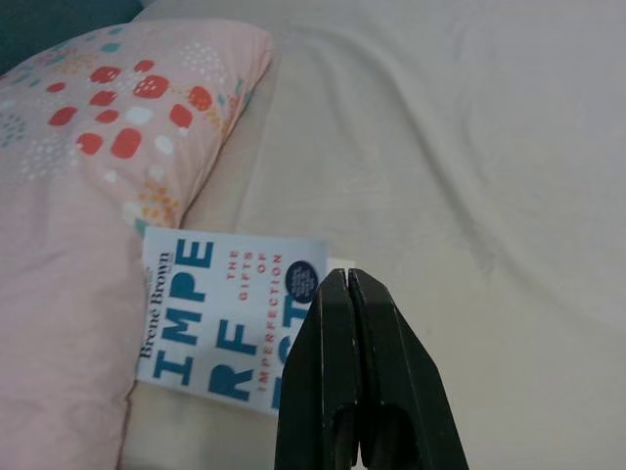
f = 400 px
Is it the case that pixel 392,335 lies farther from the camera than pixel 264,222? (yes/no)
no
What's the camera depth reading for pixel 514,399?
~30.3 centimetres
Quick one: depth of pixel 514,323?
~33.2 centimetres
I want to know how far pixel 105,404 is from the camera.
~32.3 centimetres
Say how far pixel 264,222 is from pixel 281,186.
~5.5 centimetres
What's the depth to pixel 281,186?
~47.1 centimetres
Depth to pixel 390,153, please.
~47.0 centimetres
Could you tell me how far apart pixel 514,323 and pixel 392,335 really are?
~30.4 centimetres
